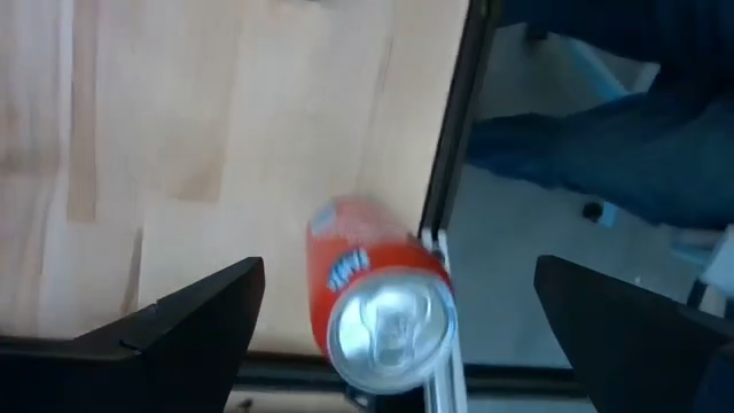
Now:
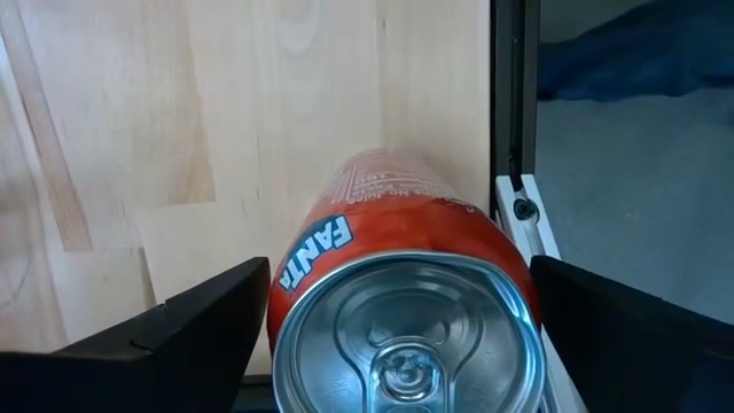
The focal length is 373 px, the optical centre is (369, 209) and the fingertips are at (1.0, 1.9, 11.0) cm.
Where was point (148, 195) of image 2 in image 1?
[162, 187]
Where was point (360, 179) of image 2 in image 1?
[359, 225]
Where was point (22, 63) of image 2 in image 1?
[84, 60]
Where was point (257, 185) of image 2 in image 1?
[254, 198]
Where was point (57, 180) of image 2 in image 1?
[82, 160]
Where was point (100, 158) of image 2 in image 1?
[128, 151]
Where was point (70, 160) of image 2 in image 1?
[100, 145]
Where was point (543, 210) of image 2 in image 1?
[447, 258]
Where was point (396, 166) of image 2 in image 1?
[375, 217]
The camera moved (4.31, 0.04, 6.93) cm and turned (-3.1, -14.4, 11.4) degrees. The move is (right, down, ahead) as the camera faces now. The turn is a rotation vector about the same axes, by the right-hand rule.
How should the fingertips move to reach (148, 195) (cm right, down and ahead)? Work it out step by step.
Match in image 1: (162, 187)
Lens distortion: small
Without the rotation = (162, 187) rotated by (3.1, 14.4, -11.4) degrees = (269, 199)
Disparity in x = 269 − 148 = 121 px
Pixels from centre = 269 − 369 = -100 px
Depth = (focal length × move right − pixels from centre × move ahead) ÷ disparity = (373 × 4.31 − (-100) × 6.93) ÷ 121 = (1607.63 − (-693)) ÷ 121 = 2300.63 ÷ 121 = 19.0 cm
Right of the camera = (x − centre x) × depth ÷ focal length = (148 − 369) × 19.0 ÷ 373 = -11.3 cm
Down from the camera = (y − centre y) × depth ÷ focal length = (195 − 209) × 19.0 ÷ 373 = -0.7 cm
Offset = (right, down, depth) − fingertips = (-11.3, -0.7, 19.0) − (1.0, 1.9, 11.0) = (-12.3, -2.6, 8.0) cm
Between the fingers? no
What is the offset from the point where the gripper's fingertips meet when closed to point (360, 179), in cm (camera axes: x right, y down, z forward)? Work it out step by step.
Match in image 1: (359, 225)
Lens distortion: small
Without the rotation = (359, 225) rotated by (3.1, 14.4, -11.4) degrees = (455, 197)
Disparity in x = 455 − 360 = 95 px
Pixels from centre = 455 − 369 = 86 px
Depth = (focal length × move right − pixels from centre × move ahead) ÷ disparity = (373 × 4.31 − 86 × 6.93) ÷ 95 = (1607.63 − 595.98) ÷ 95 = 1011.65 ÷ 95 = 10.6 cm
Right of the camera = (x − centre x) × depth ÷ focal length = (360 − 369) × 10.6 ÷ 373 = -0.3 cm
Down from the camera = (y − centre y) × depth ÷ focal length = (179 − 209) × 10.6 ÷ 373 = -0.9 cm
Offset = (right, down, depth) − fingertips = (-0.3, -0.9, 10.6) − (1.0, 1.9, 11.0) = (-1.3, -2.8, -0.4) cm
Between the fingers? no
